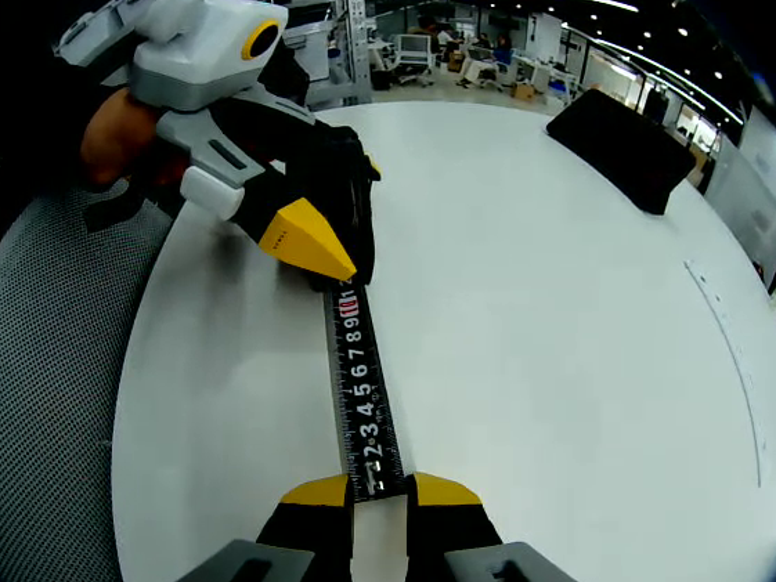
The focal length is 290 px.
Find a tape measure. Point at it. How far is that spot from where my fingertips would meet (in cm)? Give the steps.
Where the fingertips would meet: at (389, 463), depth ~ 12.5 cm
Tape measure: at (375, 470), depth ~ 10.6 cm
Ahead = object depth - fingertip depth = 10.6 - 12.5 = -1.9 cm
Right of the fingertips ~ -0.6 cm
Down from the fingertips ~ -0.6 cm
Distance = sqrt(ahead**2 + right**2 + down**2) = sqrt((-1.9)**2 + (-0.6)**2 + (-0.6)**2) = 2.1 cm
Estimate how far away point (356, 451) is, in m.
0.11
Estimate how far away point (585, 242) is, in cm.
20.1
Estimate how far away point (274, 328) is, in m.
0.17
